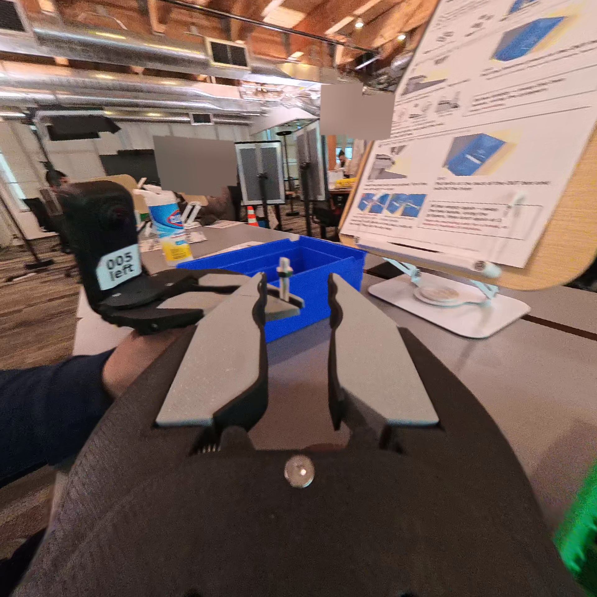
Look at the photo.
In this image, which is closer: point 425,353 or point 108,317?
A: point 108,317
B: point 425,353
B

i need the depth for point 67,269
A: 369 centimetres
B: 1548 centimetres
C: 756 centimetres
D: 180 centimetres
A

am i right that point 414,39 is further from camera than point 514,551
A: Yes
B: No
A

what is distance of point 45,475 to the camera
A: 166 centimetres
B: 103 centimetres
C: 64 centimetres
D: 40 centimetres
B

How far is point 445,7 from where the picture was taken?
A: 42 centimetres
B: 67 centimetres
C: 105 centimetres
A

